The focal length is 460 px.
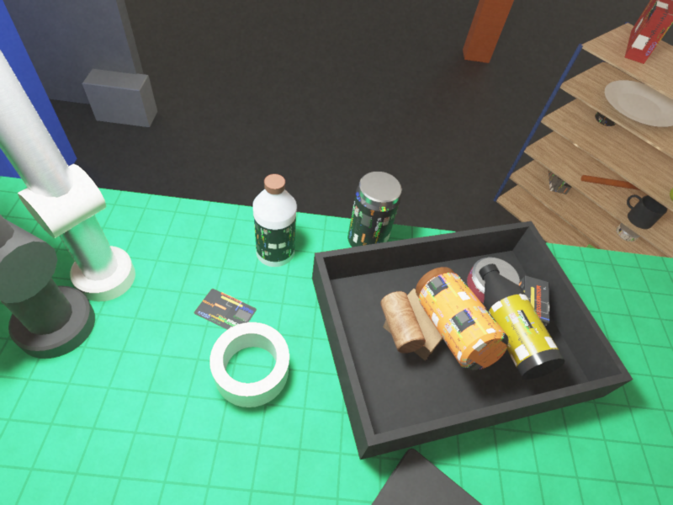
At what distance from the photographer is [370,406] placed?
2.181 ft

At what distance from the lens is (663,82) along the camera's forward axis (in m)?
1.431

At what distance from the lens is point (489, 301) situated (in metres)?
0.702

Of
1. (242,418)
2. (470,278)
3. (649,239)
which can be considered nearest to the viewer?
(242,418)

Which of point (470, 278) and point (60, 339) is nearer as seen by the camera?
point (60, 339)

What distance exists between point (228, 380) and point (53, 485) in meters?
0.242

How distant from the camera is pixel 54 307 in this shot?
0.622 m

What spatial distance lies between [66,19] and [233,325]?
73.66 inches

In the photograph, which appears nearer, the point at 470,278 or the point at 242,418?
the point at 242,418

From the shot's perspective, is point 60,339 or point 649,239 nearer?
point 60,339

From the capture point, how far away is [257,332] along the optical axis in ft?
2.185

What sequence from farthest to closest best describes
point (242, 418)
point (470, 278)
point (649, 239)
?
1. point (649, 239)
2. point (470, 278)
3. point (242, 418)

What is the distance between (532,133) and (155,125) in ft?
5.587

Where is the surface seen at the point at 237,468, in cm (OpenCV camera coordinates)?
(-13.0, 28.4, 60.1)

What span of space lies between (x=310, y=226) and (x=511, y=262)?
1.245 ft

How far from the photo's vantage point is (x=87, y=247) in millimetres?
643

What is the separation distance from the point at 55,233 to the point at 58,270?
0.205m

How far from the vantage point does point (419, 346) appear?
674 millimetres

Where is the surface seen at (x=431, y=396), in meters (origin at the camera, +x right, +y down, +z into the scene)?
(0.143, 0.216, 0.682)

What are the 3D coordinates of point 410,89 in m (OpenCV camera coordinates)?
(0.418, -0.925, 2.595)

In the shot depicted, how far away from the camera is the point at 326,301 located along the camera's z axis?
2.255ft

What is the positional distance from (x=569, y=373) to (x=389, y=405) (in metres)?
0.302

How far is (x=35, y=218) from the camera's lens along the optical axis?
23.44 inches
